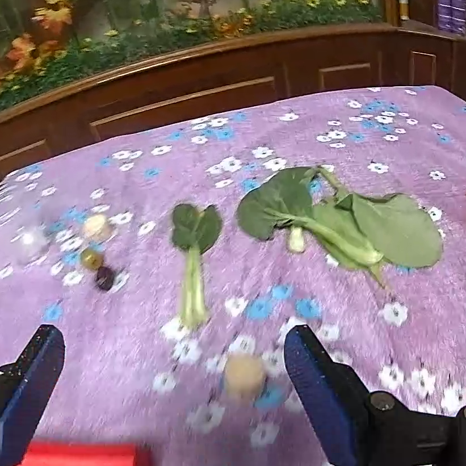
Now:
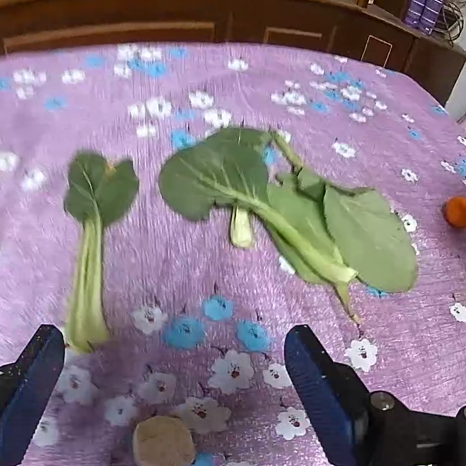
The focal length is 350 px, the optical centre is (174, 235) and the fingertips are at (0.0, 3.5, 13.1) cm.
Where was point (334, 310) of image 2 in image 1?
[369, 285]
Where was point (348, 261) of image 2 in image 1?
[379, 249]
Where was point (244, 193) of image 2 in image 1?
[296, 215]
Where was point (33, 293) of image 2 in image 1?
[155, 299]
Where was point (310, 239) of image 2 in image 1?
[347, 238]
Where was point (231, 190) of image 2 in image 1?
[287, 215]
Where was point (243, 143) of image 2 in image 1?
[295, 179]
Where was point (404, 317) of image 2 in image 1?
[432, 284]
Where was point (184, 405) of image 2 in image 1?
[261, 357]
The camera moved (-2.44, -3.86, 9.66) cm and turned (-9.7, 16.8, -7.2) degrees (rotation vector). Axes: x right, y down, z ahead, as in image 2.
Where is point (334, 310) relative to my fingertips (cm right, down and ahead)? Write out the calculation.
Same point in image 1: (369, 285)
Lens distortion: too large to triangulate
Depth by eye ≈ 20.5 cm
Right of the camera ≈ 10.2 cm
Down from the camera ≈ 4.8 cm
From the fingertips = (right, down, depth) - fingertips = (10.2, 4.8, 20.5) - (0.0, 3.5, 13.1) = (10.2, 1.3, 7.4) cm
Would the fingertips close on that exact spot? no
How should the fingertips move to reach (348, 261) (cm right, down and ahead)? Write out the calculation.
Same point in image 1: (379, 249)
Lens distortion: too large to triangulate
Depth by eye ≈ 21.8 cm
Right of the camera ≈ 11.9 cm
Down from the camera ≈ 1.8 cm
From the fingertips = (right, down, depth) - fingertips = (11.9, 1.8, 21.8) - (0.0, 3.5, 13.1) = (11.9, -1.7, 8.7) cm
Would the fingertips close on that exact spot? no
